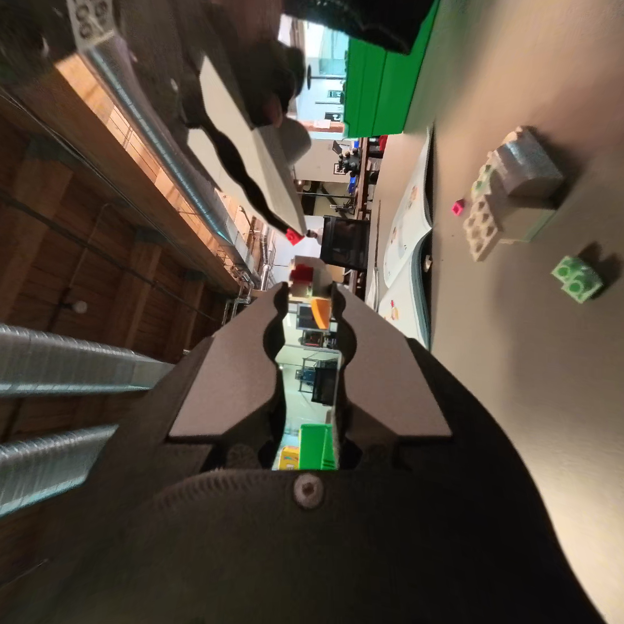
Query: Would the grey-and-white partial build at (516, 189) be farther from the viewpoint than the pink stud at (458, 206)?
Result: nope
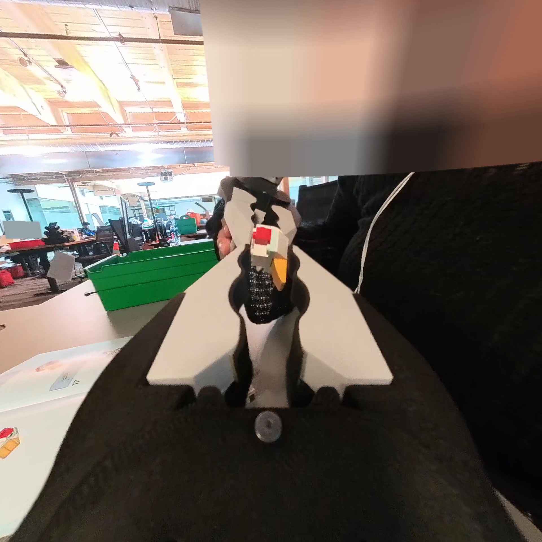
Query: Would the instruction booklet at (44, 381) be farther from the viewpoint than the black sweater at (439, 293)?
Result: yep
